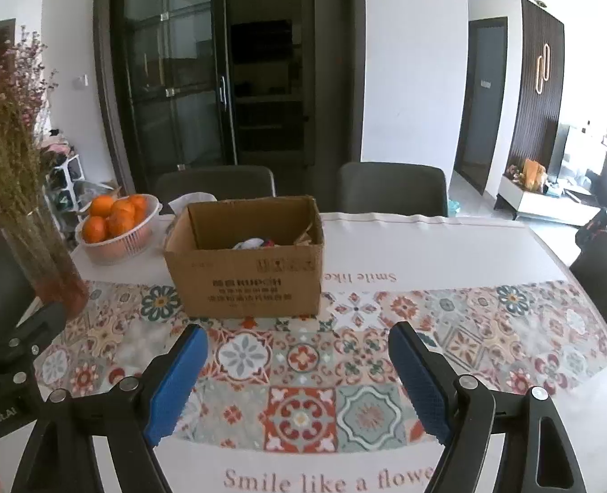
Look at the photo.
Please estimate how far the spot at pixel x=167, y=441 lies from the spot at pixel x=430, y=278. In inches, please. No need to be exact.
About 22 inches
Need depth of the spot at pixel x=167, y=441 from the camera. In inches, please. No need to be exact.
About 11 inches
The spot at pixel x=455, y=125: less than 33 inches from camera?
No
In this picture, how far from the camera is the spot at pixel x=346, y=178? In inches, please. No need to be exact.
About 30 inches
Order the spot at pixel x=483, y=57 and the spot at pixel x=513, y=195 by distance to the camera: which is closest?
The spot at pixel x=513, y=195
